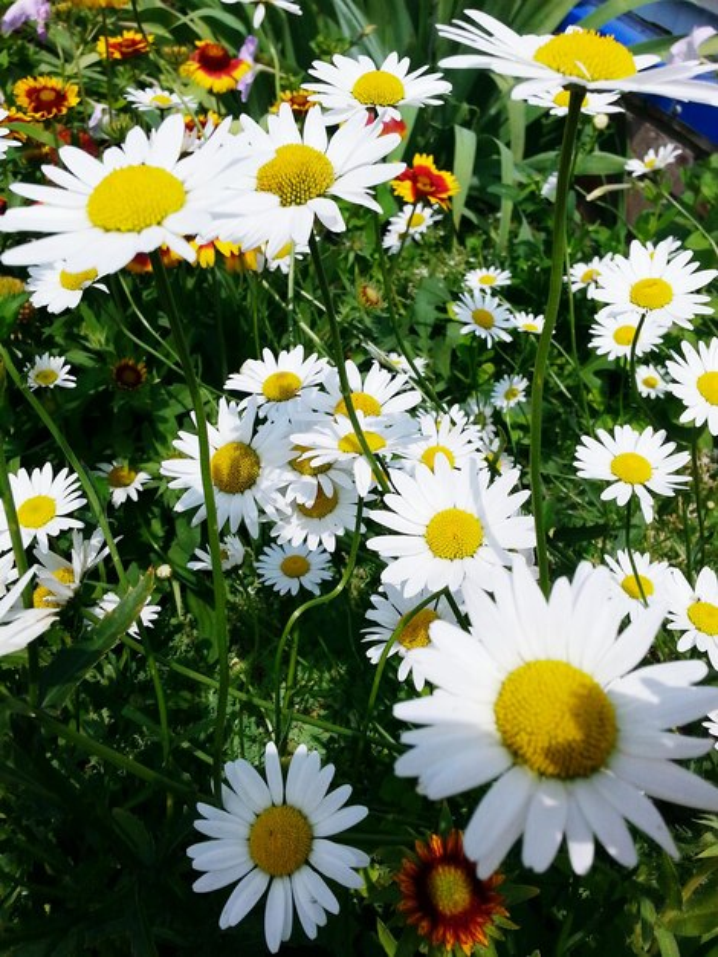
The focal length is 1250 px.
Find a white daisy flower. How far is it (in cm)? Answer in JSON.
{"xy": [278, 843], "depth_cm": 48.9}
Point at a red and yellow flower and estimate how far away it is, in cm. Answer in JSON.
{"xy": [425, 182], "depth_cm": 94.5}
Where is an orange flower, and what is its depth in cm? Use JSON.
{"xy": [214, 68], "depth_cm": 100.9}
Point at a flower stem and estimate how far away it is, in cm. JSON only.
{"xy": [547, 326], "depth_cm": 43.1}
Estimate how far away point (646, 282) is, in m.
0.70
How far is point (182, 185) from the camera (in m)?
0.43
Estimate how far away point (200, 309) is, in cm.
94.2
